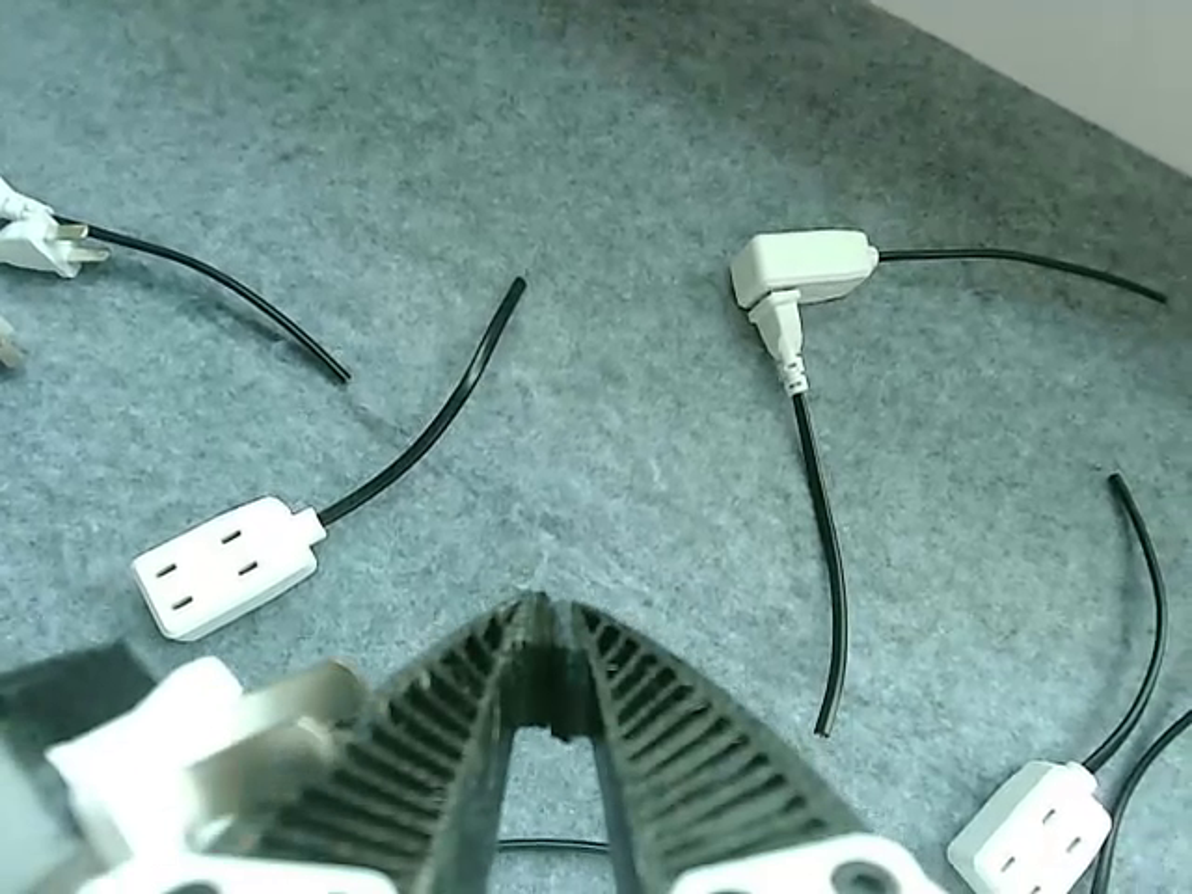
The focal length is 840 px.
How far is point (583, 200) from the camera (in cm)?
35.0
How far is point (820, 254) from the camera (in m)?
0.32
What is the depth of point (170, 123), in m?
0.34
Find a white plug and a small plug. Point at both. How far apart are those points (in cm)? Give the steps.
White plug: pixel (233, 563), depth ~ 27.2 cm
Small plug: pixel (34, 243), depth ~ 29.6 cm
Offset across the image ~ 13.7 cm
Depth offset = 29.6 - 27.2 = 2.4 cm
Total distance = sqrt(offset across the image**2 + depth offset**2) = sqrt(13.7**2 + 2.4**2) = 13.9 cm
